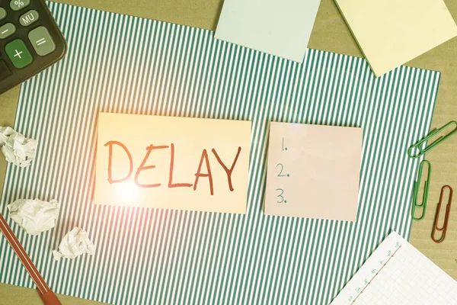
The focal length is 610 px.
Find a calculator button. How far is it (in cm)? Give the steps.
Position in the image: (42, 41)
Endpoints: (35, 29), (49, 52)
Size in the image = sqrt((49 - 35)^2 + (52 - 29)^2) = 27 px
Real size ≈ 2.2 cm
Depth = focal length * real size / size in the image = 610 * 2.2 / 27 = 49.7 cm
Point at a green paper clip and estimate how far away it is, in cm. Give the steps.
Position in the image: (424, 191)
Endpoints: (417, 219), (426, 160)
Size in the image = sqrt((426 - 417)^2 + (219 - 160)^2) = 60 px
Real size ≈ 5.0 cm
Depth = focal length * real size / size in the image = 610 * 5.0 / 60 = 50.8 cm
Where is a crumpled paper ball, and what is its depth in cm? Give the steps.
Position in the image: (34, 214)
Endpoints: (9, 211), (58, 216)
Size in the image = sqrt((58 - 9)^2 + (216 - 211)^2) = 49 px
Real size ≈ 4.0 cm
Depth = focal length * real size / size in the image = 610 * 4.0 / 49 = 49.8 cm
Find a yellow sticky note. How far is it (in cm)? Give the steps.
Position in the image: (172, 163)
Endpoints: (97, 157), (247, 168)
Size in the image = sqrt((247 - 97)^2 + (168 - 157)^2) = 150 px
Real size ≈ 12.4 cm
Depth = focal length * real size / size in the image = 610 * 12.4 / 150 = 50.4 cm
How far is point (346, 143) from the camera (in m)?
0.506
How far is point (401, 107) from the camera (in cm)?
50.9
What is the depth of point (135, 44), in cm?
50.4
